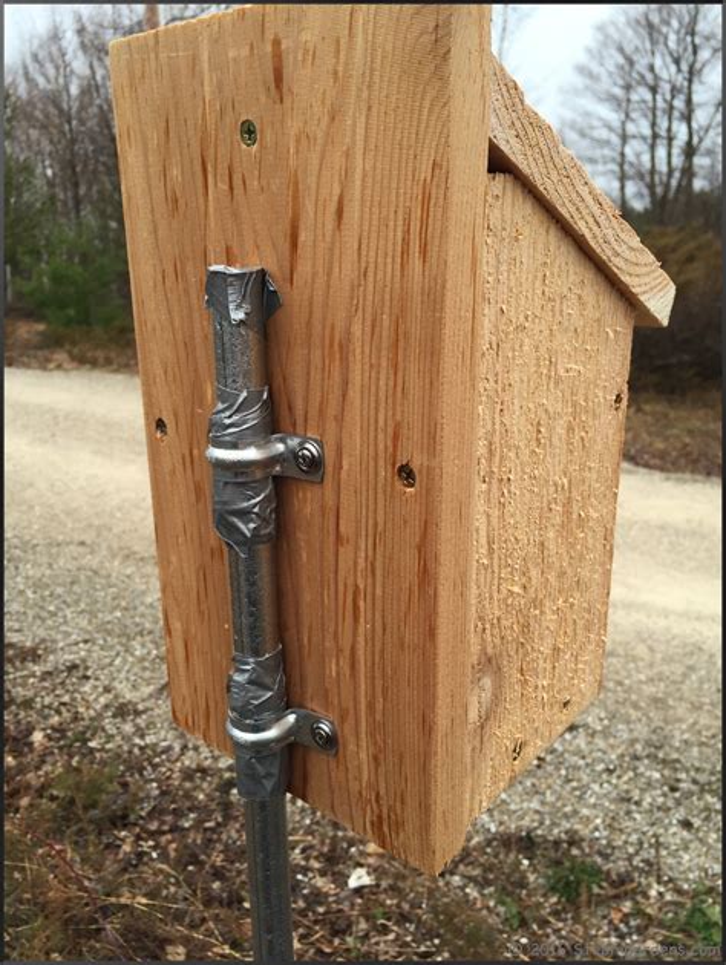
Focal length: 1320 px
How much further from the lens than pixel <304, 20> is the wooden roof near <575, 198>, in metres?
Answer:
roughly 0.067 m
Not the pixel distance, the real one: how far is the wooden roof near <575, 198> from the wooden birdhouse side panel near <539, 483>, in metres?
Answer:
roughly 0.103 m
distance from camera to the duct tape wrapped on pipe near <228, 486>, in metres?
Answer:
roughly 0.427 m
